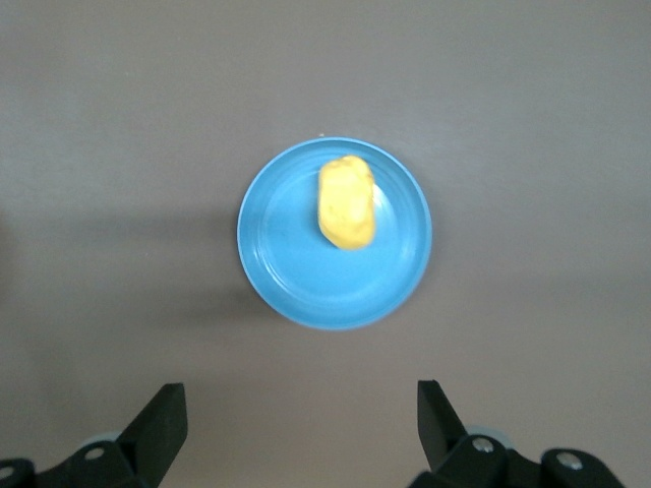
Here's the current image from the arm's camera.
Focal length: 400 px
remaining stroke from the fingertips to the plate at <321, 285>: 0.259 metres
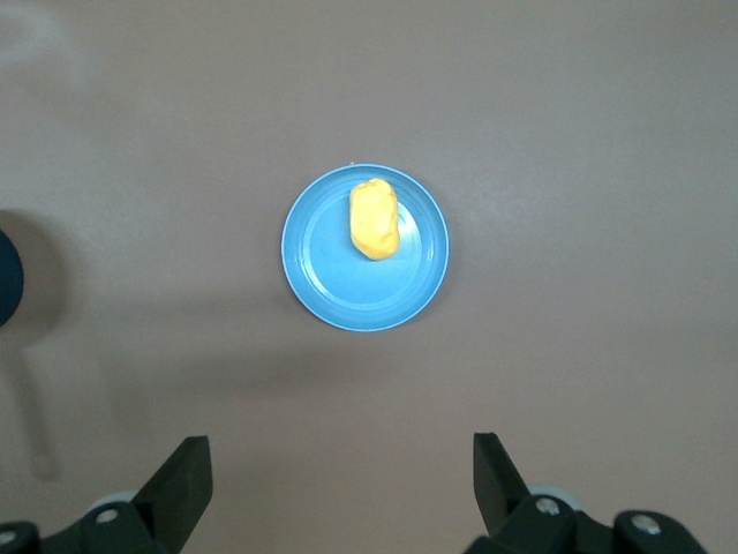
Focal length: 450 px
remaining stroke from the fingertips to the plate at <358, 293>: 0.384 metres
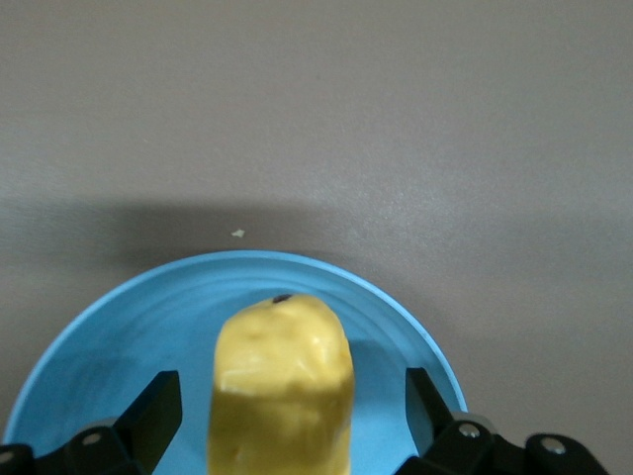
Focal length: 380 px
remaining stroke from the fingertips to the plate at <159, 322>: 0.009 metres
